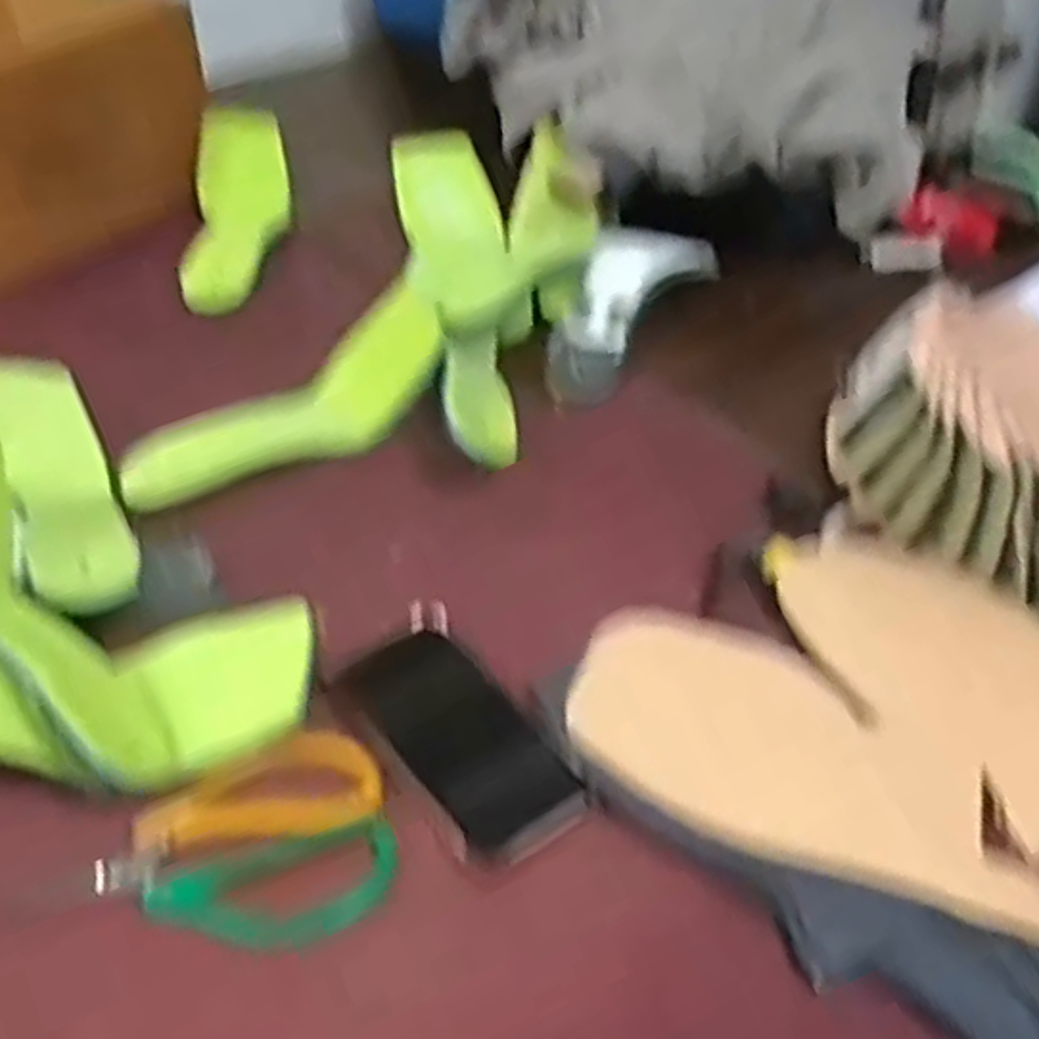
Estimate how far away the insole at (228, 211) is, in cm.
95.8
